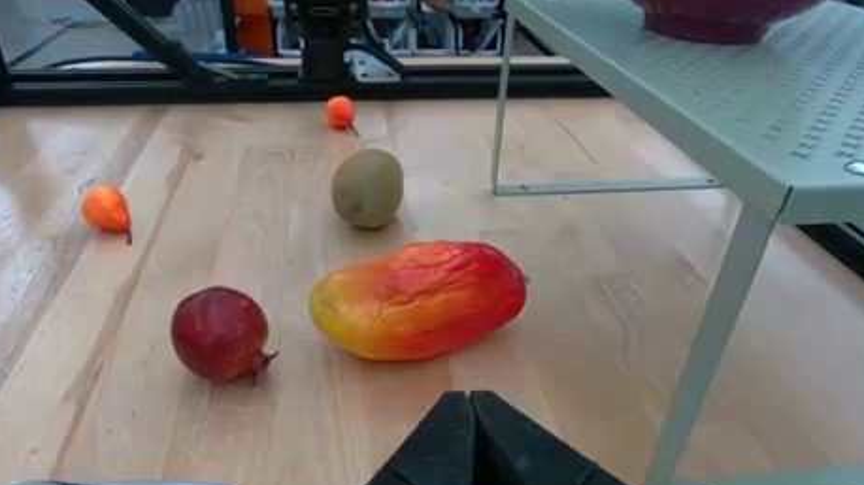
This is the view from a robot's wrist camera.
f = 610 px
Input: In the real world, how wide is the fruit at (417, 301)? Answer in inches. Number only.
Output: 2.4
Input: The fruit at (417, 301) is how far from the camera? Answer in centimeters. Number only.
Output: 31.9
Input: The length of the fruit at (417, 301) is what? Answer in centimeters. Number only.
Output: 11.4
